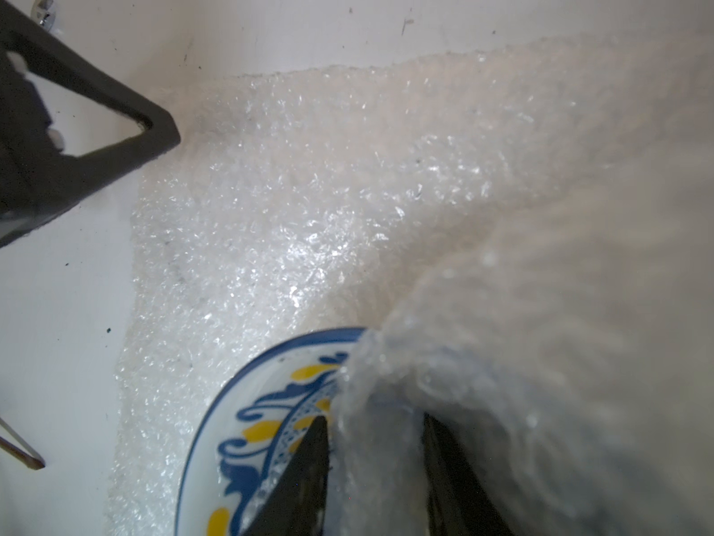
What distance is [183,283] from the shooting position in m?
0.166

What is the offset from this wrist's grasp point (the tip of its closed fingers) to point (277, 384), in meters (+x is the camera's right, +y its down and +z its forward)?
(-0.030, -0.015, 0.002)

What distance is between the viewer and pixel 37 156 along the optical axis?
0.103 metres

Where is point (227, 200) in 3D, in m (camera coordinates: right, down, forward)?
(-0.065, -0.032, 0.154)

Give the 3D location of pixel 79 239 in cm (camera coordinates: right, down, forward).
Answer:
(-19.1, -1.8, 21.4)

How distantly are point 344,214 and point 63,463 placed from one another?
25.6cm

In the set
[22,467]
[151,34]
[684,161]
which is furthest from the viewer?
[22,467]

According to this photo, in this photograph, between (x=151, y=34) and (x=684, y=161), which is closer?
(x=684, y=161)

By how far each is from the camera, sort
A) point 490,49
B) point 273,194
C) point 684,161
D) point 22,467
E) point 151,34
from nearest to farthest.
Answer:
point 684,161
point 490,49
point 273,194
point 151,34
point 22,467

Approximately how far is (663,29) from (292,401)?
0.503 ft

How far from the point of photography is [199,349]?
159 millimetres

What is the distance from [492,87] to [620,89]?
3.6 centimetres

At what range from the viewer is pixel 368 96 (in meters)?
0.122

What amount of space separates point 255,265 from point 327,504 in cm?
9.4

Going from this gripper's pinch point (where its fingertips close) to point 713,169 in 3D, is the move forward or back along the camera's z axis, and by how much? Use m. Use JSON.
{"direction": "back", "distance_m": 0.019}

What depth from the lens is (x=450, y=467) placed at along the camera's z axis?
2.85 inches

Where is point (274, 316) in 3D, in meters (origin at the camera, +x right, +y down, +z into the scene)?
(-0.037, 0.020, 0.138)

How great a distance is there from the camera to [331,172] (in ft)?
0.419

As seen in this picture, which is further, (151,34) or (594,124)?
(151,34)

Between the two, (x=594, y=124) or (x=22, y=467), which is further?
(x=22, y=467)

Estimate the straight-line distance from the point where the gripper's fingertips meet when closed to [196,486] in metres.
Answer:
0.063

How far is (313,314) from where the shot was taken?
12.9 cm

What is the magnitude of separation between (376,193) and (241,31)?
11.5cm

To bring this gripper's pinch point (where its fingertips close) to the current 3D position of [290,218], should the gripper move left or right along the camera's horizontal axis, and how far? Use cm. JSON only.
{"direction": "left", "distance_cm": 3.4}

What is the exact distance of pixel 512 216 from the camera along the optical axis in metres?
0.097

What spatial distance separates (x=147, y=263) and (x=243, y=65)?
0.117 metres

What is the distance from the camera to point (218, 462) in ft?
0.344
